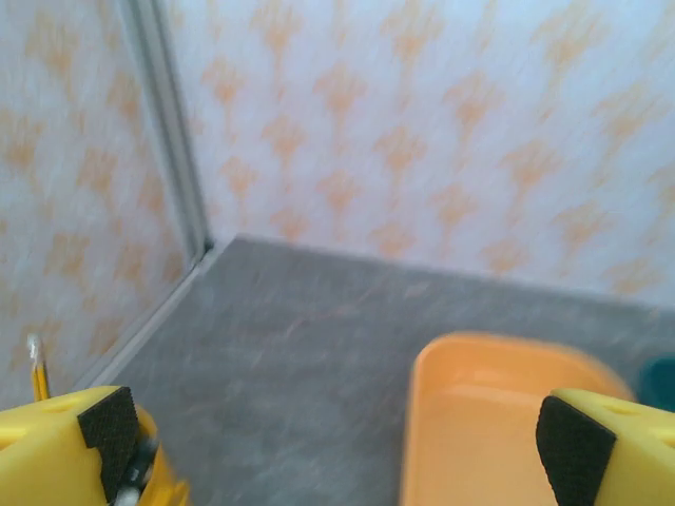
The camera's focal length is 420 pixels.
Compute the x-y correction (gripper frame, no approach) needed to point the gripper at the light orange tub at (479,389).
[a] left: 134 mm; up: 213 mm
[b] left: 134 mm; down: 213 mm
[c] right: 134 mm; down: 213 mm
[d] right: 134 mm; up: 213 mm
c

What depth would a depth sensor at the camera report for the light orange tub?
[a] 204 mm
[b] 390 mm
b

